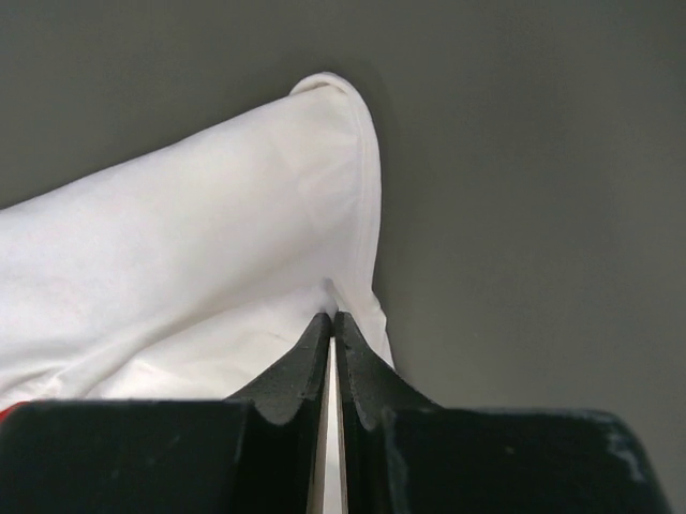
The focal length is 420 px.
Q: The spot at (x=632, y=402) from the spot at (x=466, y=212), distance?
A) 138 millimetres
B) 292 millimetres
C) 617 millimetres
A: A
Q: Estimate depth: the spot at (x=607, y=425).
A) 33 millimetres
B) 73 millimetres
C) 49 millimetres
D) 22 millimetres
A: A
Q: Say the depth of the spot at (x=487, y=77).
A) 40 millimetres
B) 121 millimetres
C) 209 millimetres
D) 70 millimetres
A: C
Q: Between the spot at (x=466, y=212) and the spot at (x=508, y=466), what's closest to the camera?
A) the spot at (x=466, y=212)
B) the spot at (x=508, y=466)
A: B
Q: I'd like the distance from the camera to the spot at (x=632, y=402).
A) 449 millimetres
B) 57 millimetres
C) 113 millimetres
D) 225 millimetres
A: D
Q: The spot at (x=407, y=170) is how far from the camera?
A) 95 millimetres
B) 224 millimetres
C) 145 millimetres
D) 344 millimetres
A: B
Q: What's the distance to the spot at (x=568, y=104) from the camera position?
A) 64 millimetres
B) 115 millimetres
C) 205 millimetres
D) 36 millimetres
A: C
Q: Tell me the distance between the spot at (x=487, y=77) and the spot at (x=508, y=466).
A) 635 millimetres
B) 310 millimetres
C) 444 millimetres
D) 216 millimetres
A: D
